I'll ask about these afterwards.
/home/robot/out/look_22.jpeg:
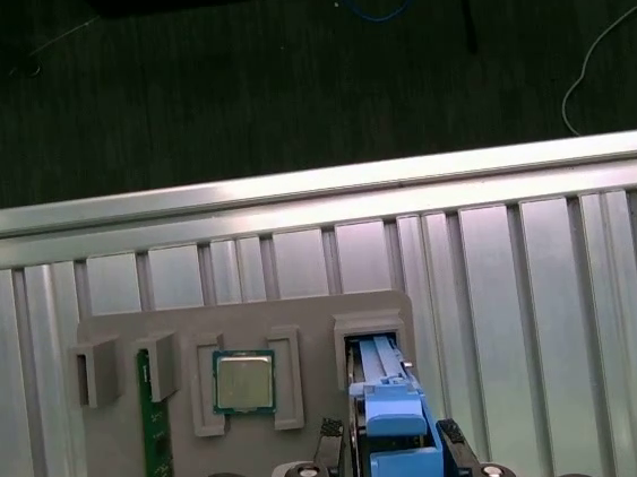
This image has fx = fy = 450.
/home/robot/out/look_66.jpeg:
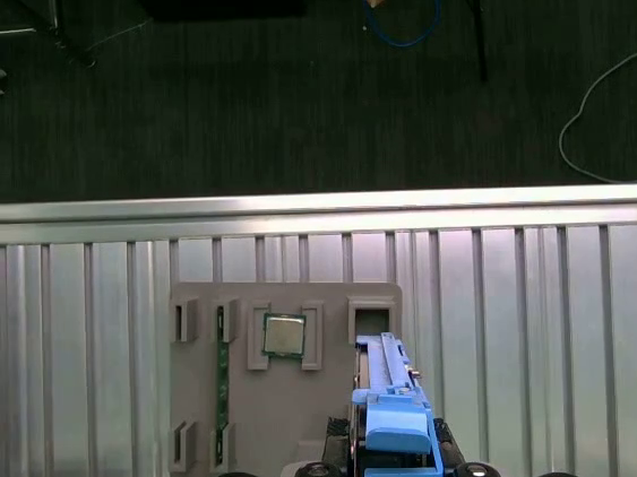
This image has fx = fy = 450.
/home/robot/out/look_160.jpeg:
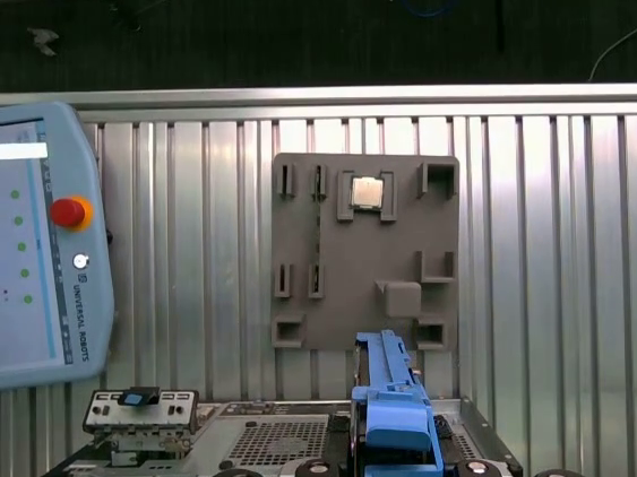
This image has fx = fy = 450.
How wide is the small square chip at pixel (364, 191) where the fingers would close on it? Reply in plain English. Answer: Measured across, the small square chip at pixel (364, 191) comes to 0.034 meters.
